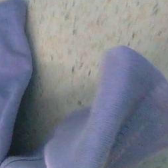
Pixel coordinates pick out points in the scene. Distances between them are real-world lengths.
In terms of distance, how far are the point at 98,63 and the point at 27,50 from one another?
2.79 inches

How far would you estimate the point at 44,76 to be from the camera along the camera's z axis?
247 mm

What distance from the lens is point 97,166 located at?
8.3 centimetres

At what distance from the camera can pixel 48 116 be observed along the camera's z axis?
238 millimetres

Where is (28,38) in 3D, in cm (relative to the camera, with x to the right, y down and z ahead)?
(-5.5, -4.5, 26.2)

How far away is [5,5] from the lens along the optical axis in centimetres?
26.9

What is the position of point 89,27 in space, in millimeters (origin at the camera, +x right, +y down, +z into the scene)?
(5, -51, 243)

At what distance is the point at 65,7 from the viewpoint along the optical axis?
0.256 m

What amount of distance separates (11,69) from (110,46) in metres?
0.092

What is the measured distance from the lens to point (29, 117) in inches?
9.59

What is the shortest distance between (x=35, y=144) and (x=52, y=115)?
0.103 ft

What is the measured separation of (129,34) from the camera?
0.754 feet

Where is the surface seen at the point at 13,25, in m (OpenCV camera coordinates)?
(-0.070, -0.057, 0.258)

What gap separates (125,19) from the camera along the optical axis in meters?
0.234

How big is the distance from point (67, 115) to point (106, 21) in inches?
3.62

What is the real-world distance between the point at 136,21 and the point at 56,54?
0.257ft

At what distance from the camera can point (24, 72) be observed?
242 mm
